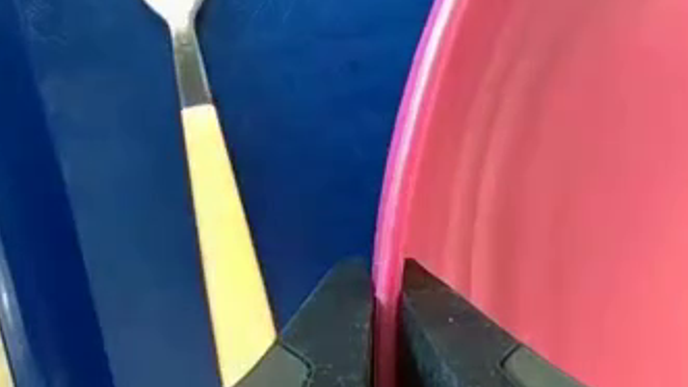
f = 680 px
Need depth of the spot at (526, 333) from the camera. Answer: 12.7 cm
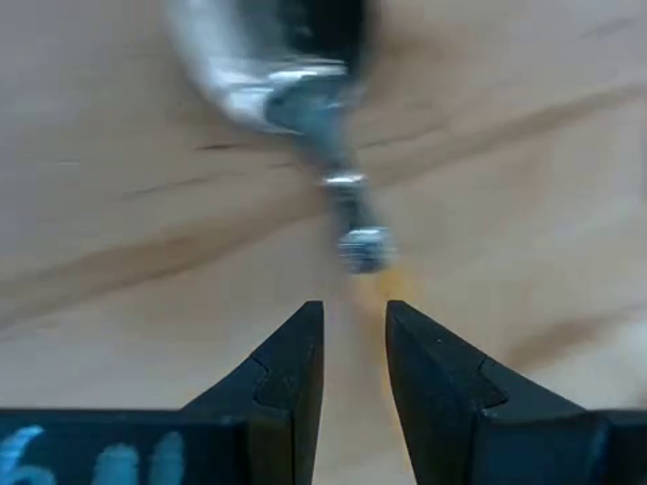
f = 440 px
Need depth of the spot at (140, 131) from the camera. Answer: 9.6 cm
